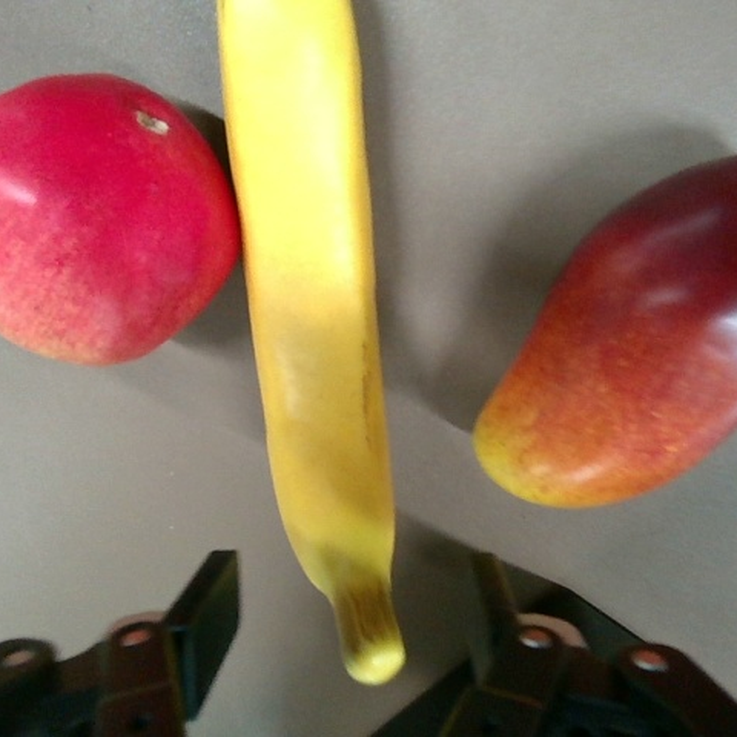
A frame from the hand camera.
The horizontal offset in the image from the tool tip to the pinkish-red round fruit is 0.063m left.
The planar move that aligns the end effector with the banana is 0.011m left and 0.071m up.
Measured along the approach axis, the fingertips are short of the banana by 0.017m.
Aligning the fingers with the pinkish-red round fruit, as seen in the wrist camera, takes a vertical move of 0.102m up.
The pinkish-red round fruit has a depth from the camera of 0.139m.
